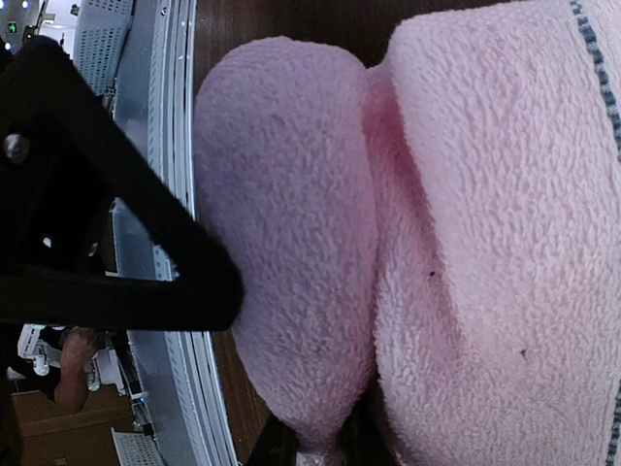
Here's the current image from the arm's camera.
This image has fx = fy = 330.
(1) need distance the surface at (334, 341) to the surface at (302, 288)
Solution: 1.5 centimetres
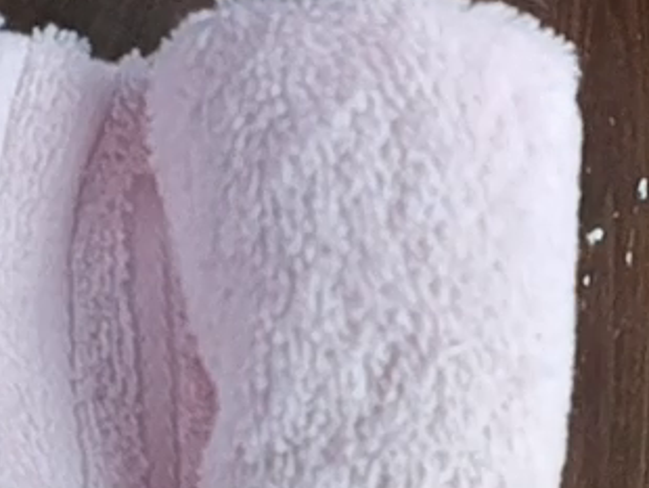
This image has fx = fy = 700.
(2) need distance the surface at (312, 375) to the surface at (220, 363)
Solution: 1.1 centimetres
